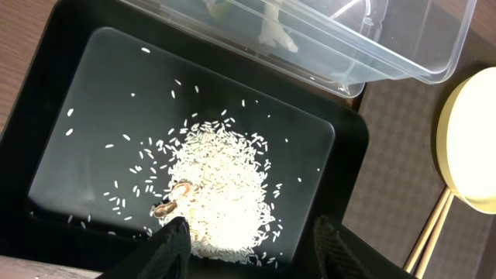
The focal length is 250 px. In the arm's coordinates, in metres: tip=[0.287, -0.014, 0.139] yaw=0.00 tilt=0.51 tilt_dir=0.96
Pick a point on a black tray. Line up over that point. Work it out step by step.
Black tray: pixel (36, 239)
Spot straight below the gripper: (201, 170)
Offset right in the picture ≈ -0.121 m
Offset up in the picture ≈ -0.045 m
Picture right, in the arm's axes = (cos(yaw), sin(yaw)) = (cos(0.00), sin(0.00)) = (1.000, 0.000)
Picture up, in the arm's axes = (-sin(yaw), cos(yaw)) = (0.000, 1.000)
Move = offset right * picture right + offset up * picture up = -0.121 * (1.000, 0.000) + (-0.045) * (0.000, 1.000) = (-0.121, -0.045) m
New position = tip + move = (0.287, -0.014) + (-0.121, -0.045) = (0.166, -0.059) m
Length of the move = sqrt((-0.121)^2 + (-0.045)^2) = 0.129 m
Lined up before the move (within 0.02 m)? 0.129 >= 0.02, so no
